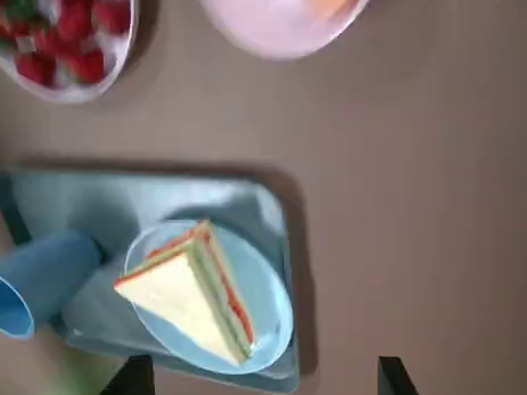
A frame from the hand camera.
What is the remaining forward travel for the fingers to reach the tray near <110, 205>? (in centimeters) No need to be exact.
30

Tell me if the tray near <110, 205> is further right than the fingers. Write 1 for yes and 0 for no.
0

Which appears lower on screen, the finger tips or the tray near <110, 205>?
the finger tips

